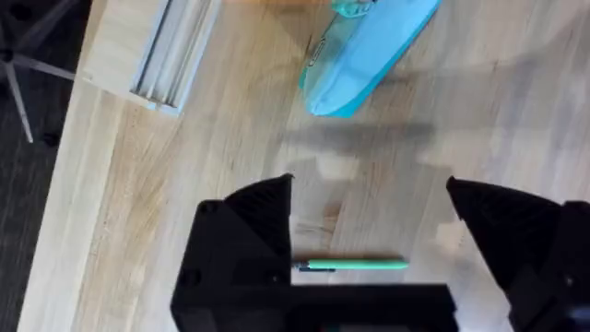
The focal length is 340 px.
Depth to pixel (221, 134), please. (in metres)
approximately 0.436 metres
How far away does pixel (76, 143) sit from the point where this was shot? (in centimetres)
approximately 47.7 centimetres
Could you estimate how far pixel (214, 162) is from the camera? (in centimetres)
approximately 43.8 centimetres
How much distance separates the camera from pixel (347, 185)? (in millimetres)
approximately 406 millimetres
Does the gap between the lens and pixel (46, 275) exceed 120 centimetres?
no
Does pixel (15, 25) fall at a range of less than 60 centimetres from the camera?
no
